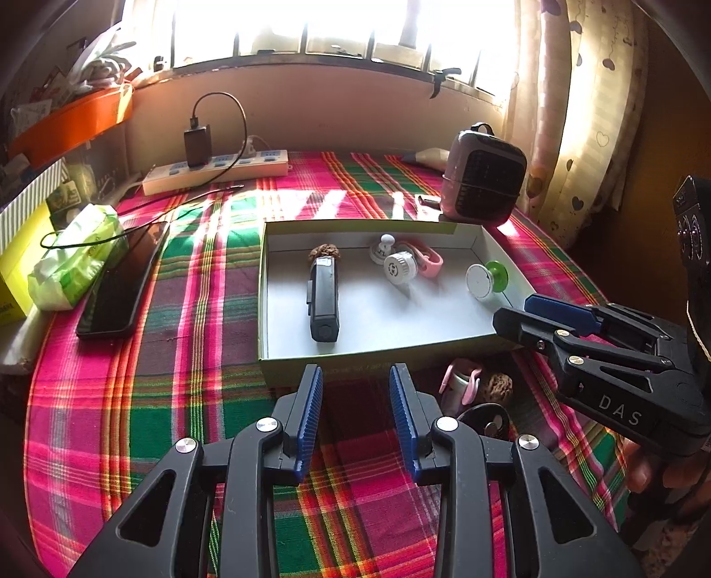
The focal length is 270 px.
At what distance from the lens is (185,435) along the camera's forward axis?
0.446 feet

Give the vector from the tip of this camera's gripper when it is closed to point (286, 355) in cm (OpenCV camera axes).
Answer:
(-4.8, 0.2, 5.5)

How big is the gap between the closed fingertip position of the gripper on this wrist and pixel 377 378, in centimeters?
6.0

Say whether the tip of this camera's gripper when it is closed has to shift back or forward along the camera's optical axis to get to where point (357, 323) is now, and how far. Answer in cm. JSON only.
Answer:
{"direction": "forward", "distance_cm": 8.6}

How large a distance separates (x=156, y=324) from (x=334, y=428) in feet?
0.551

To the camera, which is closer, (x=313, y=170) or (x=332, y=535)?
(x=332, y=535)

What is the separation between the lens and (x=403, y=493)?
0.133m

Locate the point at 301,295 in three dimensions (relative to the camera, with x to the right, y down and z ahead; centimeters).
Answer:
(-4.5, -0.5, 22.7)

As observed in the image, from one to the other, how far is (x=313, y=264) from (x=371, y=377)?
10.0 cm

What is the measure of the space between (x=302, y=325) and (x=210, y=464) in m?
0.147

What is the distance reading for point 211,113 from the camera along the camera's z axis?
404 mm

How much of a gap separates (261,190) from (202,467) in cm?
37.3

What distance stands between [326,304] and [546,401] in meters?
0.205

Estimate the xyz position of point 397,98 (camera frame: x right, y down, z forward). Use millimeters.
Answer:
(95, -457, 486)

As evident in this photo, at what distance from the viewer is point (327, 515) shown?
12.0 centimetres

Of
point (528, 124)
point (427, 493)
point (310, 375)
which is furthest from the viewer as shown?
point (528, 124)

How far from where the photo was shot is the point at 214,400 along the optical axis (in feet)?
0.511

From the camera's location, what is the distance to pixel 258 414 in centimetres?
15.7

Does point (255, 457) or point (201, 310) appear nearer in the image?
point (255, 457)

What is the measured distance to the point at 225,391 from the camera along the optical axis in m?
0.161

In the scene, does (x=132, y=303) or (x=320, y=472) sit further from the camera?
(x=132, y=303)

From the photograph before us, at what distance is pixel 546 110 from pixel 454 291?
0.468 metres

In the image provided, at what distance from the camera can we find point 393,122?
527 millimetres

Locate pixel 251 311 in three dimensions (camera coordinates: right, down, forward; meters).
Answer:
(-0.084, 0.008, 0.210)

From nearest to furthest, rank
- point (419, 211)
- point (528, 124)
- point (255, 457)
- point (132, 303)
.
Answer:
point (255, 457)
point (132, 303)
point (419, 211)
point (528, 124)

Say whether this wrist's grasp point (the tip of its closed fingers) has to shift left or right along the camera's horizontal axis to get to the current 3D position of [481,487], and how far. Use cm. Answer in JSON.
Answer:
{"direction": "right", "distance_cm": 3.0}

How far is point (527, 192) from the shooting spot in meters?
0.470
